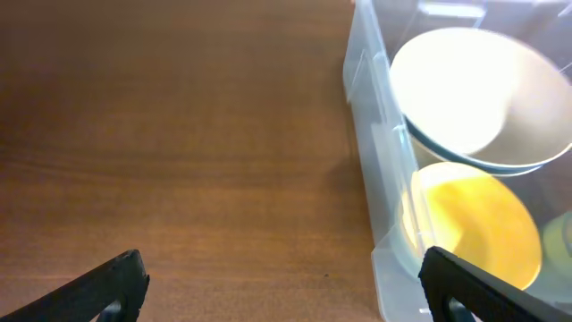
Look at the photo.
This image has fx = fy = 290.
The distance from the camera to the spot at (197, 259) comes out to 28.7 cm.
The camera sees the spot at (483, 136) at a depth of 35.7 cm.
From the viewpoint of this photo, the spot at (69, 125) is 35.4 cm away.
